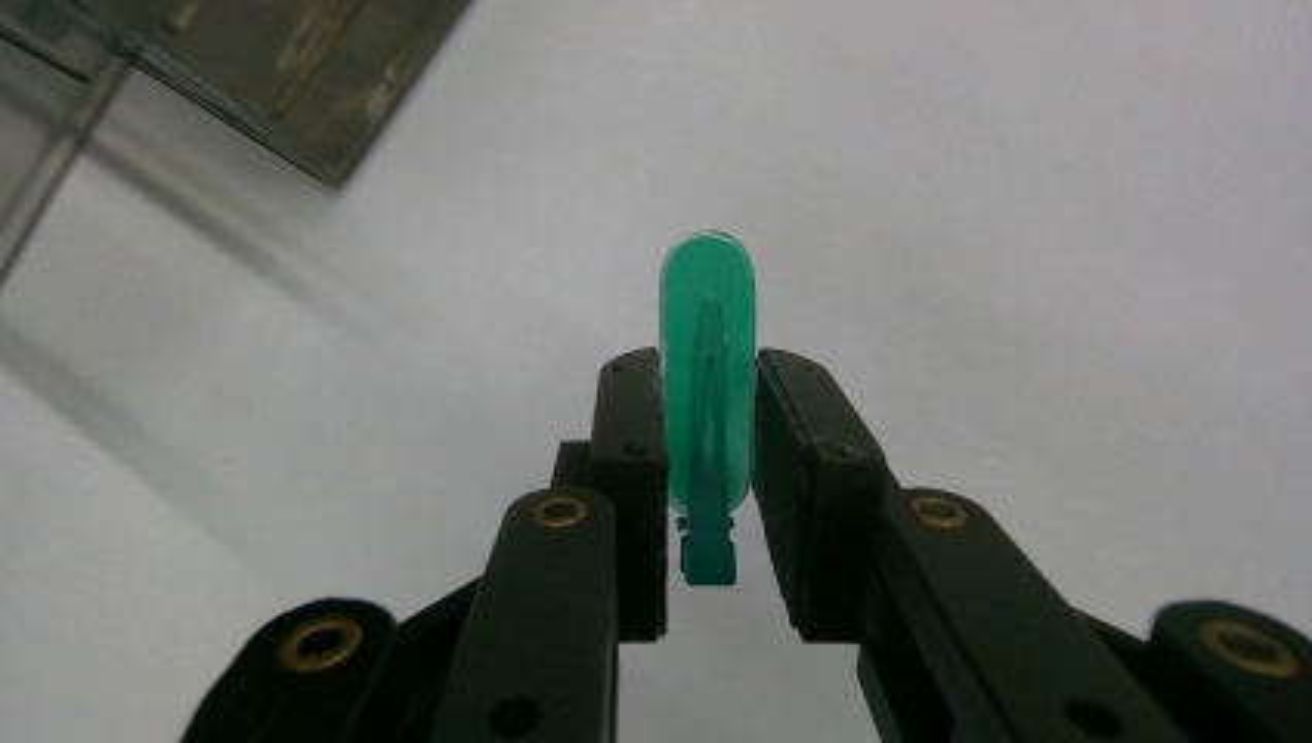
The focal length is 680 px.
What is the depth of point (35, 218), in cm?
21.7
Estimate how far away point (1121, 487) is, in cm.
16.5
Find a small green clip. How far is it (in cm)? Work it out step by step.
Pixel: (707, 373)
Edges: (707, 233), (707, 583)
Apparent size = 583 − 233 = 350 px
Physical size ≈ 4.8 cm
Depth = focal length × physical size / apparent size = 680 × 4.8 / 350 = 9.3 cm
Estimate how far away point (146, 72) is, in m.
0.213
